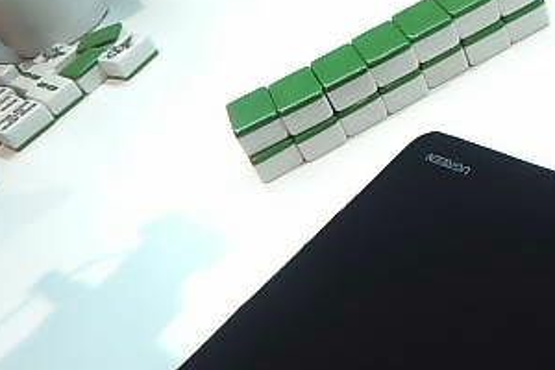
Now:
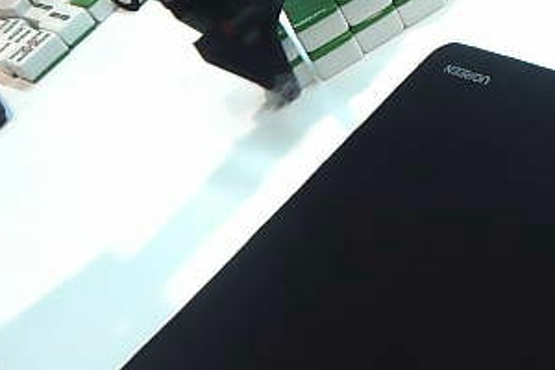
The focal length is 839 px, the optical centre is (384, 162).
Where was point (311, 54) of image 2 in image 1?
[297, 137]
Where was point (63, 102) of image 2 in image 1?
[47, 172]
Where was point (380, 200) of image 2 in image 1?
[360, 285]
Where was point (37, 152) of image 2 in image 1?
[18, 221]
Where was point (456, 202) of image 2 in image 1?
[434, 290]
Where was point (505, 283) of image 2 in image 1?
out of view
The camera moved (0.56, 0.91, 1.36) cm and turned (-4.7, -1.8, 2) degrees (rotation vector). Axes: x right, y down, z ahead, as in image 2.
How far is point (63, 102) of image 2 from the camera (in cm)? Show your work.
In image 1: (47, 172)
Lens distortion: small
With the camera's turn undone = (47, 172) rotated by (4.7, 1.8, -2) degrees = (76, 115)
Shift in x = 76 - 63 = 13 px
Pixels from centre = 76 - 384 = -308 px
Depth = (focal length · move right - pixels from centre · move ahead) / shift = (839 · 0.56 - (-308) · 1.36) / 13 = (469.84 - (-418.88)) / 13 = 888.72 / 13 = 68.4 cm
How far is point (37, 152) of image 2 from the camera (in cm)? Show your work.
In image 1: (18, 221)
Lens distortion: small
With the camera's turn undone = (18, 221) rotated by (4.7, 1.8, -2) degrees = (51, 164)
Shift in x = 51 - 37 = 14 px
Pixels from centre = 51 - 384 = -333 px
Depth = (focal length · move right - pixels from centre · move ahead) / shift = (839 · 0.56 - (-333) · 1.36) / 14 = (469.84 - (-452.88)) / 14 = 922.72 / 14 = 65.9 cm
